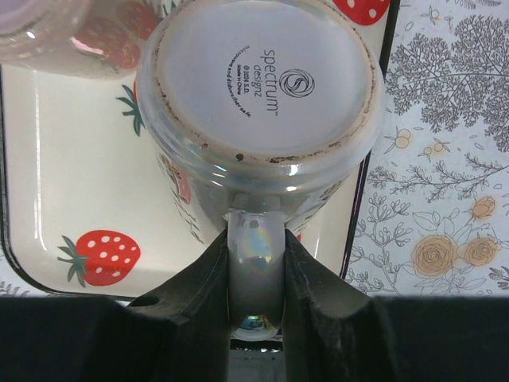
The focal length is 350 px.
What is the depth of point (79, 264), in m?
0.28
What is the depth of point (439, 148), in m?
0.27
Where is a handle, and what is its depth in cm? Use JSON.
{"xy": [256, 231], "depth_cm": 11.2}
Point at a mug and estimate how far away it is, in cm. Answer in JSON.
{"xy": [261, 83], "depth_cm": 11.2}
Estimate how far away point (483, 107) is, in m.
0.26
